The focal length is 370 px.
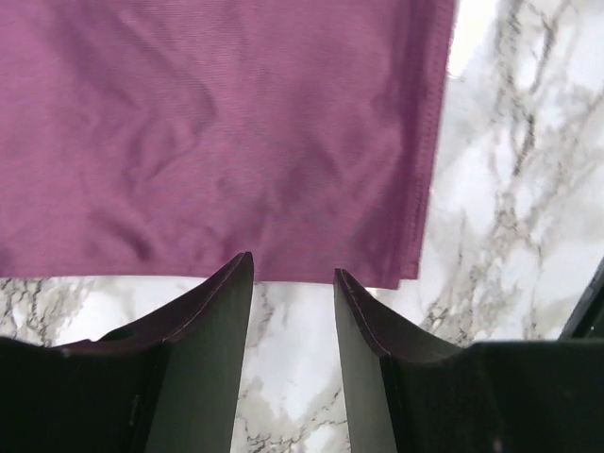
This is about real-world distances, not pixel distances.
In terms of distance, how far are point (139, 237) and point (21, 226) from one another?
0.068 metres

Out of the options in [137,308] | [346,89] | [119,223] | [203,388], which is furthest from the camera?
[137,308]

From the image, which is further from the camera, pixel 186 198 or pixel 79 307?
pixel 79 307

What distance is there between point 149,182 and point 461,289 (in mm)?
185

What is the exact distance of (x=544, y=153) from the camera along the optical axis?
0.621 ft

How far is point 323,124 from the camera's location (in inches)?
7.40

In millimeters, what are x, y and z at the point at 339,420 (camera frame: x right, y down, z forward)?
(23, 126, 244)

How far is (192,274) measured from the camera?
213 millimetres

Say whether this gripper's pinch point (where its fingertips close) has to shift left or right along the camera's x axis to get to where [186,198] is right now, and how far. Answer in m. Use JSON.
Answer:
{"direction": "left", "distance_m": 0.058}

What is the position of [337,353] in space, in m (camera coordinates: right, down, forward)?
(0.020, 0.076, 0.229)

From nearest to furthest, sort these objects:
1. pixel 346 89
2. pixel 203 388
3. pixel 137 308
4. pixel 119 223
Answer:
pixel 203 388 < pixel 346 89 < pixel 119 223 < pixel 137 308

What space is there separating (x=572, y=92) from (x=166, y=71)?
0.662 feet

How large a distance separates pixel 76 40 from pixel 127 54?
0.087 feet

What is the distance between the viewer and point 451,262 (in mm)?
209

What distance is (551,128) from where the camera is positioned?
186mm

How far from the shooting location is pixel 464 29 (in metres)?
0.175

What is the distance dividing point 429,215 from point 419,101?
0.060 metres

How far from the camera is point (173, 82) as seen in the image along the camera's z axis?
0.186m

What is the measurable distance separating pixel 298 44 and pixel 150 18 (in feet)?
0.240

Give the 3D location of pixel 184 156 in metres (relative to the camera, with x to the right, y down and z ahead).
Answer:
(-0.064, -0.040, 0.196)

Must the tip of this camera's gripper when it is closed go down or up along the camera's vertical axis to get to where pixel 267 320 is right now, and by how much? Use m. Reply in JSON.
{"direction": "down", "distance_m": 0.036}

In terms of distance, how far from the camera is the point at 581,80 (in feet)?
0.586

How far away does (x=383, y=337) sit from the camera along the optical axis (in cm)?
7.9

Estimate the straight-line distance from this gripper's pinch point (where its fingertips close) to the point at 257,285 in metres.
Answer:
0.073

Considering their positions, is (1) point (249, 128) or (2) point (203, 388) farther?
(1) point (249, 128)

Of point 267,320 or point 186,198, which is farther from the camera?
point 267,320

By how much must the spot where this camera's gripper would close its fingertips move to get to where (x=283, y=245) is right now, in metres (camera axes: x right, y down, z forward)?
(-0.005, -0.010, 0.058)
